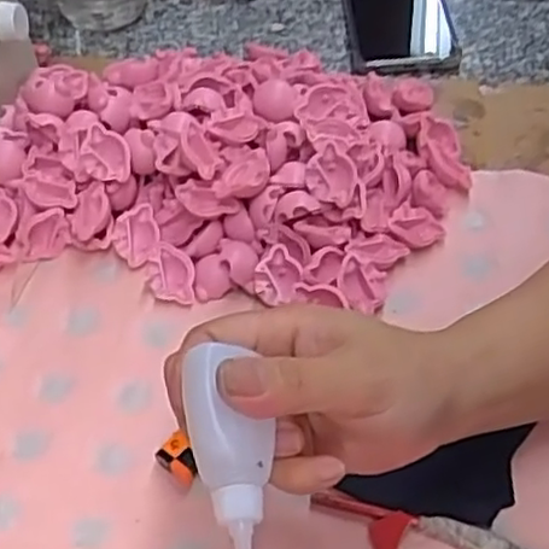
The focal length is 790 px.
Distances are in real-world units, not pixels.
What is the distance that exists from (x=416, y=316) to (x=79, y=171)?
216 millimetres

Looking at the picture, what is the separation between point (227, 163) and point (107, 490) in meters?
0.20

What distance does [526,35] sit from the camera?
615mm

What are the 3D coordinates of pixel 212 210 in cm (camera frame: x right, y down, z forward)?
(-3.6, -3.6, 45.6)

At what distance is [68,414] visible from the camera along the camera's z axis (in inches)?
15.86

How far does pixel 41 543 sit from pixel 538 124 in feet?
1.34

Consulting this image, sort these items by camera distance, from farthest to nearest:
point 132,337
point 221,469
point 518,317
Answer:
point 132,337
point 518,317
point 221,469

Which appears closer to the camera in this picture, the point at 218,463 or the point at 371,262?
the point at 218,463

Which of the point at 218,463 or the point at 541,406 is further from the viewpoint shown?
the point at 541,406

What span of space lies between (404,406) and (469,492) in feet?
0.33

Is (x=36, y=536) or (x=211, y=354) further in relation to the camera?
(x=36, y=536)

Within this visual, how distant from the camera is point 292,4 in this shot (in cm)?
65.4

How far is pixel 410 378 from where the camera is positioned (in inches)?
11.41

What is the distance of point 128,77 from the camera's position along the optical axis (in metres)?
0.52

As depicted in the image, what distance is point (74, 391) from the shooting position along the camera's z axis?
0.41 m

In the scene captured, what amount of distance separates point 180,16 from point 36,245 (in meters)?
0.27

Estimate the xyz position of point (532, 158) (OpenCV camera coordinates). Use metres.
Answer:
(0.164, -0.073, 0.521)

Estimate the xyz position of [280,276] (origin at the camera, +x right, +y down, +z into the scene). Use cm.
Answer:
(0.3, 0.2, 45.3)

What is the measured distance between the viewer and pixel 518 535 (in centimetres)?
35.5

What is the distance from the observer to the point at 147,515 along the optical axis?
14.46 inches

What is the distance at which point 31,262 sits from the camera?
47.4 cm

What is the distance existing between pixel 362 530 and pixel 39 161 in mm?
295

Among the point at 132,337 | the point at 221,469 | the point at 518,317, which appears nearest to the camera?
the point at 221,469
